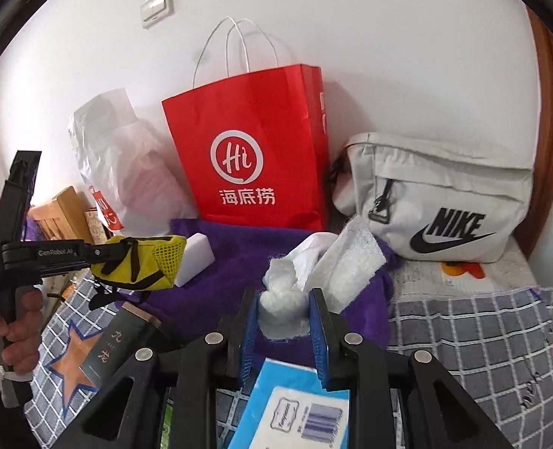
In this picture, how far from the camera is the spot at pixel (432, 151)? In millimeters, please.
247 millimeters
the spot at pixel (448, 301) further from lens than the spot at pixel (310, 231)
no
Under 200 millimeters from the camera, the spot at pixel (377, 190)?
no
